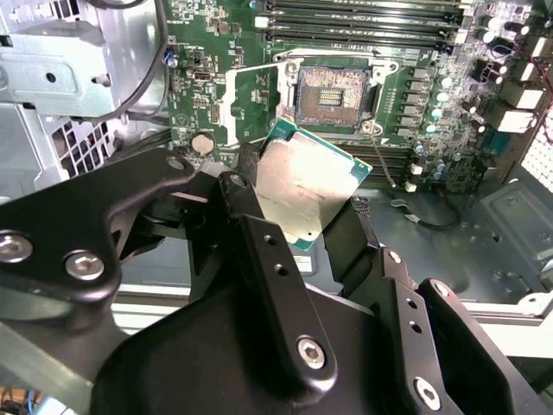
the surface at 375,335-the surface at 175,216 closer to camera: surface at 375,335
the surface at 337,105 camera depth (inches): 12
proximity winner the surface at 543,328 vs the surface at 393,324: surface at 393,324
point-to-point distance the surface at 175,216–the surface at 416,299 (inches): 3
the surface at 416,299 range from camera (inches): 4
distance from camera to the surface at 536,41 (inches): 10
